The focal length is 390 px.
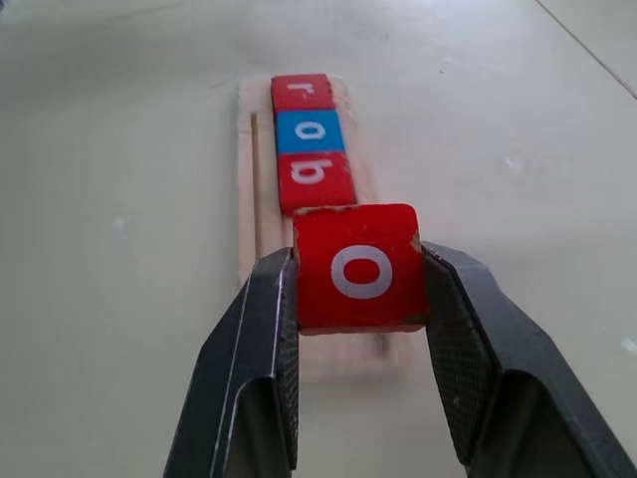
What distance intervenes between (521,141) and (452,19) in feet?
0.39

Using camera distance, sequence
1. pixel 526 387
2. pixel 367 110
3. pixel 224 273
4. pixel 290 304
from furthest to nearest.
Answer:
pixel 367 110 > pixel 224 273 > pixel 290 304 > pixel 526 387

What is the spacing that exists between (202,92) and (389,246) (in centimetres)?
16.7

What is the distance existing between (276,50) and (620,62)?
0.686 feet

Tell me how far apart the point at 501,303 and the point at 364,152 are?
135 millimetres

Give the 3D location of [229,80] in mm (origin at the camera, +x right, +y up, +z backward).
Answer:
(-48, 91, -224)

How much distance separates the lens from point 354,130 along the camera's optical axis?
0.19m

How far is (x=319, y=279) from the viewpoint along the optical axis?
3.68 inches

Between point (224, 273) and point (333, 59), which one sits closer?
point (224, 273)

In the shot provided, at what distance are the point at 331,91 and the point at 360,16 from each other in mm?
93

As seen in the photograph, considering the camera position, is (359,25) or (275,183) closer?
(275,183)

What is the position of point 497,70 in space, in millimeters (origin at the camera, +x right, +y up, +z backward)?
(110, 101, -233)

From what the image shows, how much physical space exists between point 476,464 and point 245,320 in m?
0.05

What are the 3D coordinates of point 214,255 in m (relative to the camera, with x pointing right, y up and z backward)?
(-0.039, -0.007, -0.155)

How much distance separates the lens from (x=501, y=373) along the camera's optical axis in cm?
5.7

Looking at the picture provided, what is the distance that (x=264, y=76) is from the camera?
0.23m

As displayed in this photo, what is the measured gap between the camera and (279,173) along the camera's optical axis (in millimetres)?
170

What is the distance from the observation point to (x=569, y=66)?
0.772 ft

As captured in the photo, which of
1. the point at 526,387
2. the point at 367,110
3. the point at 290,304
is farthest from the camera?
the point at 367,110

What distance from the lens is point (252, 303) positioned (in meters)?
0.07

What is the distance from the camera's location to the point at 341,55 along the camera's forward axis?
0.788ft

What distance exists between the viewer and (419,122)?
204 mm

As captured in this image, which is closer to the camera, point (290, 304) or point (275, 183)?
point (290, 304)
